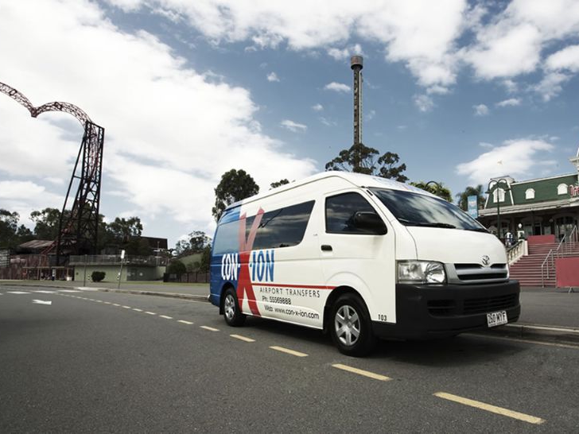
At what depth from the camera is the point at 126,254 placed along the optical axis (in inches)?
2665

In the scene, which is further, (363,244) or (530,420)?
(363,244)

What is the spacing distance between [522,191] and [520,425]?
130 feet

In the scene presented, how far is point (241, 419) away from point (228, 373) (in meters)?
1.42

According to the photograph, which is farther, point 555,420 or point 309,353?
point 309,353

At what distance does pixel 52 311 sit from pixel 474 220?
12.1 metres

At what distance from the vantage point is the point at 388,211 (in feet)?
16.4

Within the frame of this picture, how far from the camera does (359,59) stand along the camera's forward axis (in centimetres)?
5941

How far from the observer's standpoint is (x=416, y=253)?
4.51 metres

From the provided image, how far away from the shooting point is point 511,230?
1450 inches

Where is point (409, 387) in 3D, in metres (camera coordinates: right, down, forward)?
(1.16, 1.64, 3.86)

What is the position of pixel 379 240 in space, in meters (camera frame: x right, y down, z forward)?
(1.10, 0.29, 4.88)

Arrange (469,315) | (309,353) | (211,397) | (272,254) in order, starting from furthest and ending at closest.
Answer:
1. (272,254)
2. (309,353)
3. (469,315)
4. (211,397)

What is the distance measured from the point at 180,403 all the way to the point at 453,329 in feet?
9.55

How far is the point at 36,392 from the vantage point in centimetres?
410

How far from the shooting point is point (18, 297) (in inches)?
786

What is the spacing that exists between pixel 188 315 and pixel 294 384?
280 inches

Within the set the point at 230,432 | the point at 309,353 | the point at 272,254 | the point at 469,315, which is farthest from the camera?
the point at 272,254

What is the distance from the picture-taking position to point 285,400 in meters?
3.62

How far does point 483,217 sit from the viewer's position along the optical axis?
37177 mm

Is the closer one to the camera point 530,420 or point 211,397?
point 530,420

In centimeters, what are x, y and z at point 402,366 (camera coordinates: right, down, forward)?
(131, 172, 463)

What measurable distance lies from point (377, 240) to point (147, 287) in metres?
28.1
